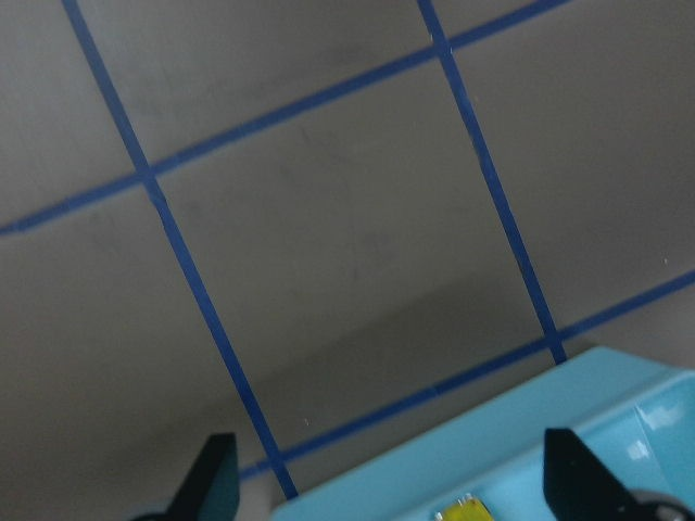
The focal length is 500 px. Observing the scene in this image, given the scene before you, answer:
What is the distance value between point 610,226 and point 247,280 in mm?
287

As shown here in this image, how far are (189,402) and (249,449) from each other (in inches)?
2.38

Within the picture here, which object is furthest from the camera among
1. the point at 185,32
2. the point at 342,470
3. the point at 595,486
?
the point at 342,470

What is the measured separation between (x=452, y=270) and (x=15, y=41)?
0.367 metres

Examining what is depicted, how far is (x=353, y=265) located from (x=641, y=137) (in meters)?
0.244

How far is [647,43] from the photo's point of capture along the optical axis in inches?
15.06

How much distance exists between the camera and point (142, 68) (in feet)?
1.215

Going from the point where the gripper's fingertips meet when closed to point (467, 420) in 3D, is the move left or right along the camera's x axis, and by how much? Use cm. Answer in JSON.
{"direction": "right", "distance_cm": 7.6}

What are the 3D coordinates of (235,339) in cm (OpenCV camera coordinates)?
(-9.2, 6.4, 39.0)

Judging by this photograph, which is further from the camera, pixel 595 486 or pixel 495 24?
pixel 495 24

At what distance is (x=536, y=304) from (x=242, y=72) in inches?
11.32

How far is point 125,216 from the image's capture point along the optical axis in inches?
14.92

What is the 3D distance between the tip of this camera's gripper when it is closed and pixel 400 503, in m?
0.189

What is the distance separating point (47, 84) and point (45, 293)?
15.7 centimetres

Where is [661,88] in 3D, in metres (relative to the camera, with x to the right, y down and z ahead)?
(0.238, -0.130, 0.386)

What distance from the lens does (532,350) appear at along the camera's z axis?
39.9 centimetres

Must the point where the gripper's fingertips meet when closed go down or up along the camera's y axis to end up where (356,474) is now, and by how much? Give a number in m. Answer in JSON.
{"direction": "down", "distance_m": 0.106}

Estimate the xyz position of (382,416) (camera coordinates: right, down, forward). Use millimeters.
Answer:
(23, 126, 398)

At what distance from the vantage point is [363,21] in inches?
14.69

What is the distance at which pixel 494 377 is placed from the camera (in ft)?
1.309

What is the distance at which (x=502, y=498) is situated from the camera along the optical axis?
1.327ft

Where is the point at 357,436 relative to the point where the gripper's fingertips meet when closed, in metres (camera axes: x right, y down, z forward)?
(-0.008, 0.083, 0.239)

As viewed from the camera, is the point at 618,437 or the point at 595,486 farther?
the point at 618,437

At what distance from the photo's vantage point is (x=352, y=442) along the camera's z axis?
0.399 metres

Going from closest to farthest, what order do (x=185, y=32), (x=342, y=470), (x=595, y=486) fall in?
(x=595, y=486) < (x=185, y=32) < (x=342, y=470)

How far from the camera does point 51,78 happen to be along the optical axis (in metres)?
0.368
